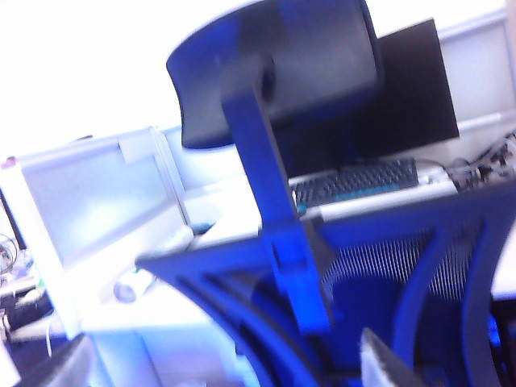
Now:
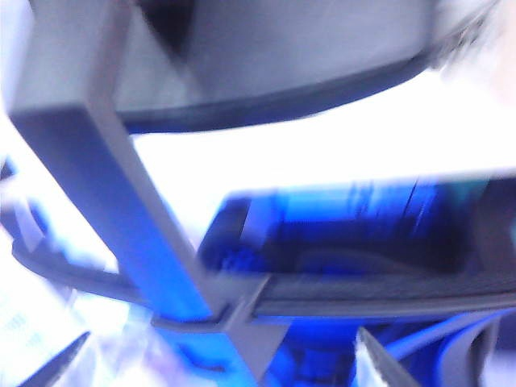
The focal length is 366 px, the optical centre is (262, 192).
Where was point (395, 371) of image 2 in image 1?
on the gripper
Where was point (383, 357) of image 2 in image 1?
on the gripper
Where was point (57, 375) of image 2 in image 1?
on the gripper
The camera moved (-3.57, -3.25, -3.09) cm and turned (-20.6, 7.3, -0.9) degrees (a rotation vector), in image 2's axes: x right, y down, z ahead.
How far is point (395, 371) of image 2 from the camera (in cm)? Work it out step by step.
In image 1: it moves with the camera, so can't triangulate
Estimated depth ≈ 8.1 cm
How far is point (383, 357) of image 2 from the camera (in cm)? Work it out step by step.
In image 1: it moves with the camera, so can't triangulate
Estimated depth ≈ 8.5 cm
